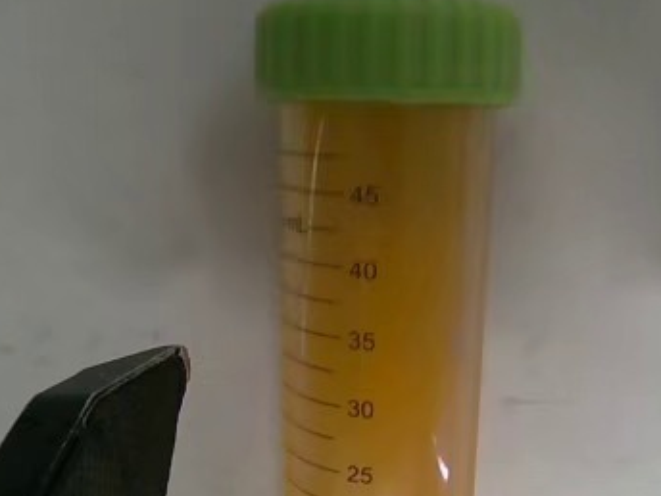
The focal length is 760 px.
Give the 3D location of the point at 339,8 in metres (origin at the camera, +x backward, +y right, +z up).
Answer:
(-0.089, 0.001, 0.028)

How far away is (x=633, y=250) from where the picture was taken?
11.4 cm

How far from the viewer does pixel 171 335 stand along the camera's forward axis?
12.5cm

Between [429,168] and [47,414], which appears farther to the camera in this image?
[429,168]

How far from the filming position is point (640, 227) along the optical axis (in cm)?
11.3

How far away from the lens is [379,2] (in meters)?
0.089

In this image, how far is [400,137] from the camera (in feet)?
0.305

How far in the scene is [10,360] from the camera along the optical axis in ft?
0.423

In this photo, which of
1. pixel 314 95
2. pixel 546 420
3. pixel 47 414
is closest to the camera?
pixel 47 414

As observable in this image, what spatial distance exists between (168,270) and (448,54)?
5.8 cm

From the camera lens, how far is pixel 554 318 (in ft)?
0.382

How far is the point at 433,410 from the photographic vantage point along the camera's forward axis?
0.341 feet

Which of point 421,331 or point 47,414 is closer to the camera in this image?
point 47,414

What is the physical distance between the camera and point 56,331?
127 mm

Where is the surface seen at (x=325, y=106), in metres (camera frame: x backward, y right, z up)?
(-0.095, 0.000, 0.017)

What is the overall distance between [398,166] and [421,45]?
15 mm

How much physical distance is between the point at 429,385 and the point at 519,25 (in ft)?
0.173

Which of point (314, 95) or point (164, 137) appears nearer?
point (314, 95)

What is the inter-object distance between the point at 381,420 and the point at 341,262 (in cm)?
2.3

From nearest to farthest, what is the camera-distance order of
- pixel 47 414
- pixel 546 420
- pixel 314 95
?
pixel 47 414
pixel 314 95
pixel 546 420

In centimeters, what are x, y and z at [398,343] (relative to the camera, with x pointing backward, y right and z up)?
(-10.0, 0.9, -1.3)

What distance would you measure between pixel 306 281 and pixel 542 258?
0.038 m
